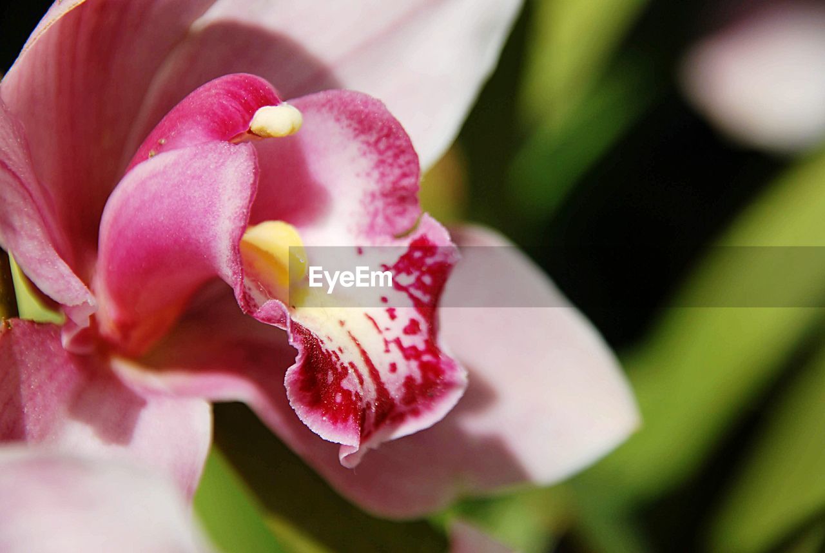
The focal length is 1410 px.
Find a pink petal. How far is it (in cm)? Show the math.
Position in the image: (494, 410)
Edges: (167, 384), (625, 384)
Size in the image = 625 - 167 = 458 px
Real size: about 4.2 cm
Distance = focal length * real size / size in the image = 1410 * 4.2 / 458 = 12.9 cm
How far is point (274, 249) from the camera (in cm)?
11.2
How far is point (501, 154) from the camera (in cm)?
15.6
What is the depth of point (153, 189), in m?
0.107
